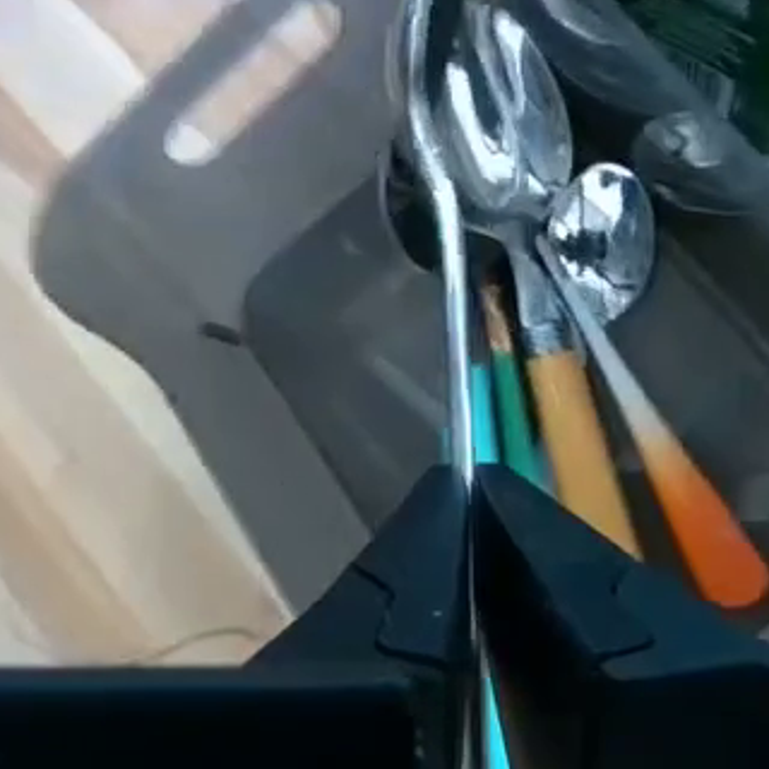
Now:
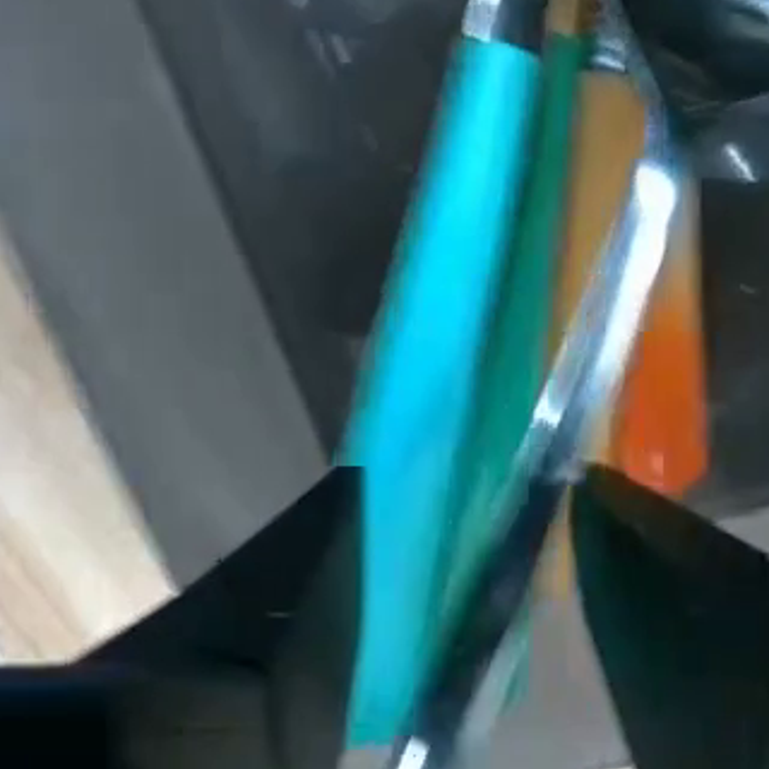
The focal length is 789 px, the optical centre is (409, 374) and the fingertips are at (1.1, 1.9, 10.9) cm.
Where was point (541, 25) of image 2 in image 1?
[486, 347]
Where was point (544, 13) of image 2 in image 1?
[486, 337]
